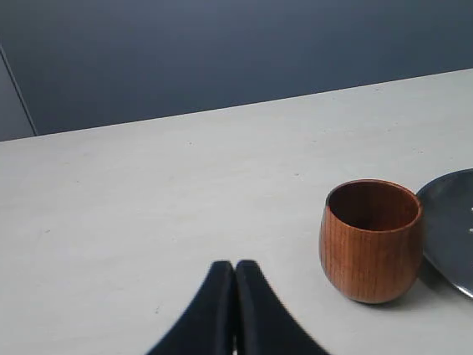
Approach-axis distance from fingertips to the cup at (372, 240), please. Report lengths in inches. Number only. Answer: 6.0
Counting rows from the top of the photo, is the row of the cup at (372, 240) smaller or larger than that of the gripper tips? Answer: smaller
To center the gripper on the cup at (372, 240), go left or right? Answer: right
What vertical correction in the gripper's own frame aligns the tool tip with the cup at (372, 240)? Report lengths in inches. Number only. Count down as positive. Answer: 2.6
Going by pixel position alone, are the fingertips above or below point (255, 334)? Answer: above
